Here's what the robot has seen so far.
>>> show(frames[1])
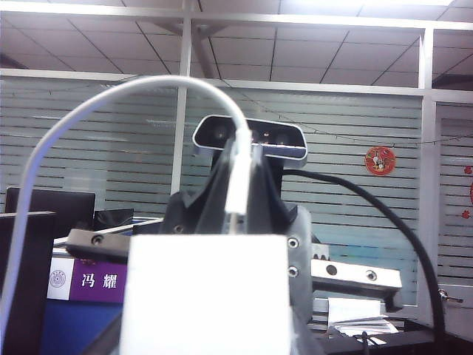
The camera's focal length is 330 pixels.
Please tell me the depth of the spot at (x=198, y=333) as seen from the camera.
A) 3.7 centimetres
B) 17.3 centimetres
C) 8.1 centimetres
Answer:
C)
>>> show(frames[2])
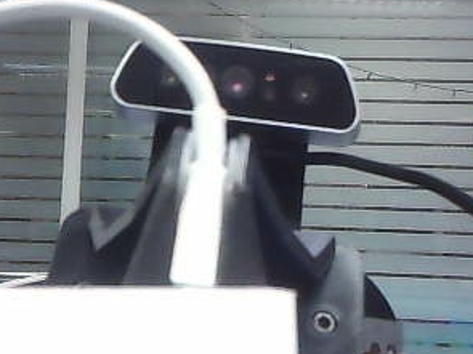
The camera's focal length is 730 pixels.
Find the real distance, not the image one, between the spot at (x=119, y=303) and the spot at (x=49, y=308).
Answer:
0.8 centimetres
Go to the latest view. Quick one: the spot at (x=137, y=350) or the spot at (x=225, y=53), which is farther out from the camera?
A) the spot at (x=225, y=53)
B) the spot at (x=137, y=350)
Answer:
A)
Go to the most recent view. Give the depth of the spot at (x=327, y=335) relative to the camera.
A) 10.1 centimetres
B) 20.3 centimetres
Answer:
B)
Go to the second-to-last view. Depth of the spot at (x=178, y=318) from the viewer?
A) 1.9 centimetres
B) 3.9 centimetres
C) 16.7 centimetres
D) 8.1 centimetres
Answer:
D)
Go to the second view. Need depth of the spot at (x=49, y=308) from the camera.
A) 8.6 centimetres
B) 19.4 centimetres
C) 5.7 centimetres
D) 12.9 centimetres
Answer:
A)
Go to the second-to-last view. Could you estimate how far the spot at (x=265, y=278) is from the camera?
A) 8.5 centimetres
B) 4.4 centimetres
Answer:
A)
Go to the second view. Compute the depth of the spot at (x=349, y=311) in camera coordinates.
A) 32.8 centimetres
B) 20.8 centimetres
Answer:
B)
